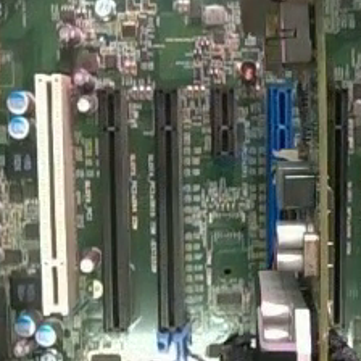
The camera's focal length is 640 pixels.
Operator: how far is the green motherboard near (x=161, y=49) from the gpu near (x=287, y=356) in real life
Give it in centimeters. Digits only.
Robot: 14.1
Operator: Of the green motherboard near (x=161, y=49) and the gpu near (x=287, y=356), which sits deeper in the scene?
Robot: green motherboard
Operator: Judging from the image, how far is point (x=12, y=331) from point (x=287, y=121), in centimeters? Digits only.
Robot: 12.9
Operator: what depth is point (x=287, y=121) at
Give it in centimeters. Digits only.
Robot: 22.7
Operator: For this image, determine the depth of point (x=89, y=250). Give it in centimeters. Digits only.
Robot: 24.4
Operator: Is point (x=12, y=331) at less than 40 cm from the camera?
Robot: Yes.
